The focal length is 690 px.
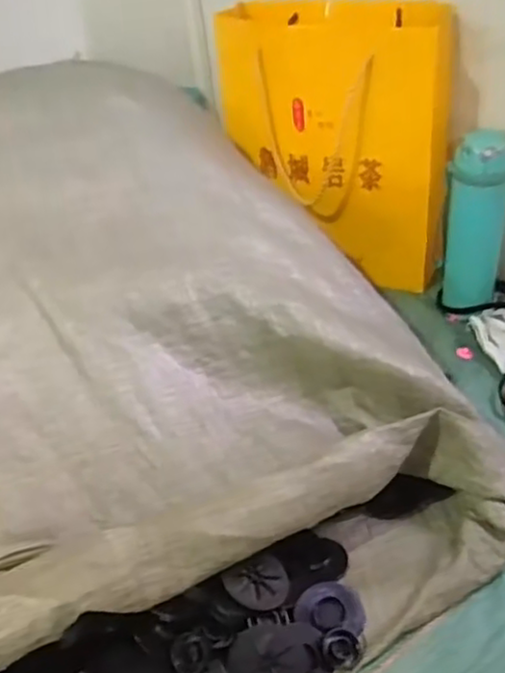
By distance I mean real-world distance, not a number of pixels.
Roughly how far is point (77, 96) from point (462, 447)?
447mm

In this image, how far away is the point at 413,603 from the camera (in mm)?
455

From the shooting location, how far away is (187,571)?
0.432m

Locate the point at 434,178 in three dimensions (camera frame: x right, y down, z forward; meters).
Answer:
(0.194, -0.156, 0.768)

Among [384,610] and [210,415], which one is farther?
[210,415]

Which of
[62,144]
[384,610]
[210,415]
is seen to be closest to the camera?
[384,610]

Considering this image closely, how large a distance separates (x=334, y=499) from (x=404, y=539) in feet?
0.303

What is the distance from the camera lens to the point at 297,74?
0.759 meters

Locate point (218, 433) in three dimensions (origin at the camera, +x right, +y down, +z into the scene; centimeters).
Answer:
(-2.6, 8.1, 55.4)

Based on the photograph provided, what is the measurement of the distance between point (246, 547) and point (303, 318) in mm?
195

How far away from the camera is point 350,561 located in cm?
51.5

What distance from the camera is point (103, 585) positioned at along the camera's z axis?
40.3 cm

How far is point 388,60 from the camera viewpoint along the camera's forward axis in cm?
70.9

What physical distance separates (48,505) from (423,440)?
28.6 cm

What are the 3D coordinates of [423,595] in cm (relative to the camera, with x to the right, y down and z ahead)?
(12.2, 18.6, 45.7)

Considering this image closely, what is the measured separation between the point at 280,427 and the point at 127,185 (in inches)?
9.12

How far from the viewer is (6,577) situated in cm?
41.2

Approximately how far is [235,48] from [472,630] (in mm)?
612

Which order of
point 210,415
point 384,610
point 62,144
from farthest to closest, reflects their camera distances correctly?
point 62,144 → point 210,415 → point 384,610

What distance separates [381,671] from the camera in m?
0.433

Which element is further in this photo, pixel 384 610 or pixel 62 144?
pixel 62 144

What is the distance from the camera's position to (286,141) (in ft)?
2.612
